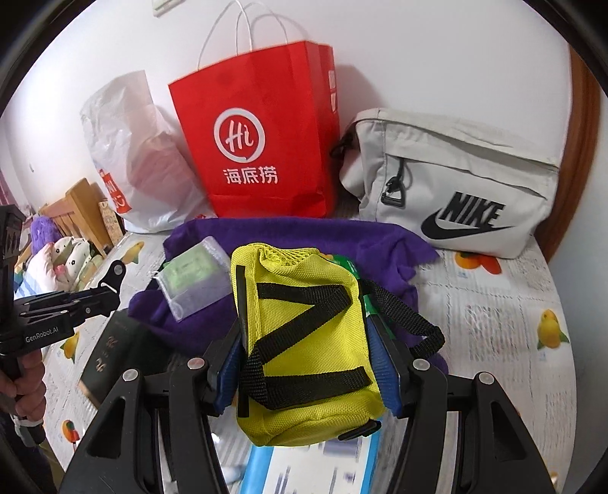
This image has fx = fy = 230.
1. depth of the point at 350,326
It's 4.2 inches away.
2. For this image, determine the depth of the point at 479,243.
It's 10.4 inches away.
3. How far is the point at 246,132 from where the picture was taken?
It's roughly 10.9 inches from the lens.
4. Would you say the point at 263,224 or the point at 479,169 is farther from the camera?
My answer is the point at 263,224.
